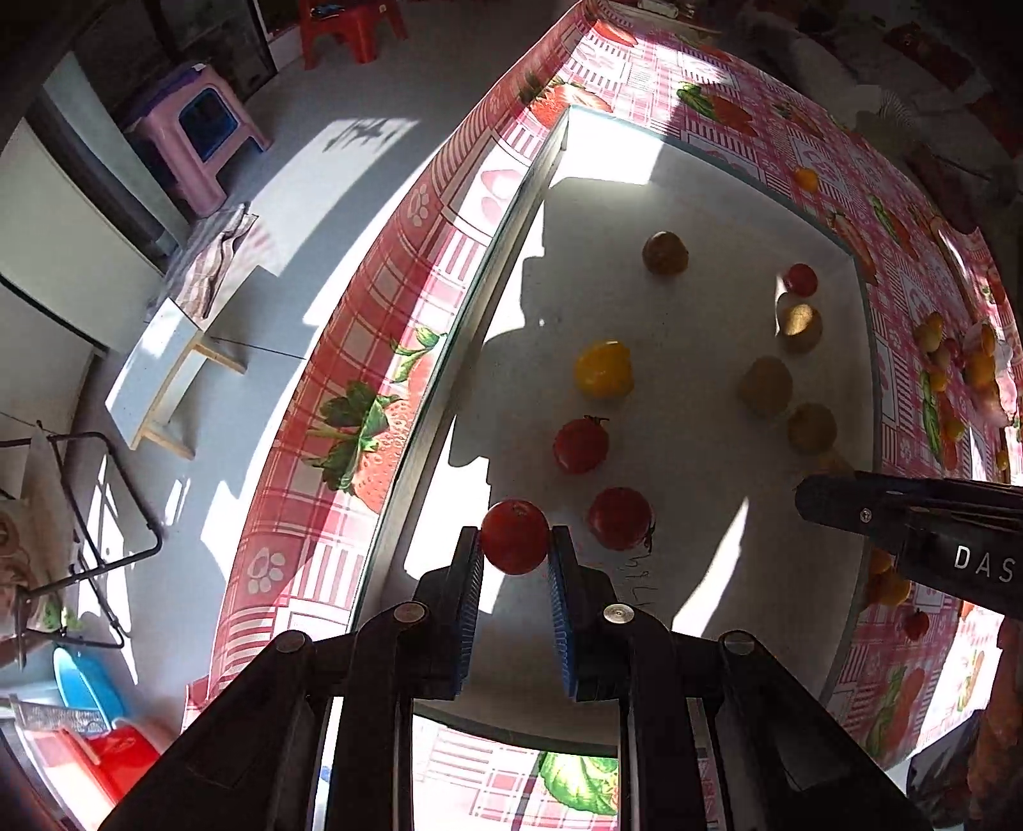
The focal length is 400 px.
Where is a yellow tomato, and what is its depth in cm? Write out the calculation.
Pixel: (601, 367)
Edges: (598, 343), (606, 397)
Apparent size = sqrt((606 - 598)**2 + (397 - 343)**2) = 55 px
True size ~ 2.1 cm
Depth = focal length * true size / apparent size = 400 * 2.1 / 55 = 15.3 cm
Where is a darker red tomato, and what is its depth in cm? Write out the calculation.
Pixel: (580, 442)
Edges: (553, 448), (608, 441)
Apparent size = sqrt((608 - 553)**2 + (448 - 441)**2) = 55 px
True size ~ 2.1 cm
Depth = focal length * true size / apparent size = 400 * 2.1 / 55 = 15.3 cm
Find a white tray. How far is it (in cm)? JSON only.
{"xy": [562, 275], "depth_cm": 17.3}
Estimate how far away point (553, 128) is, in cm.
15.5
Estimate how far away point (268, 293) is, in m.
0.764
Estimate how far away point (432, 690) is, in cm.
6.4
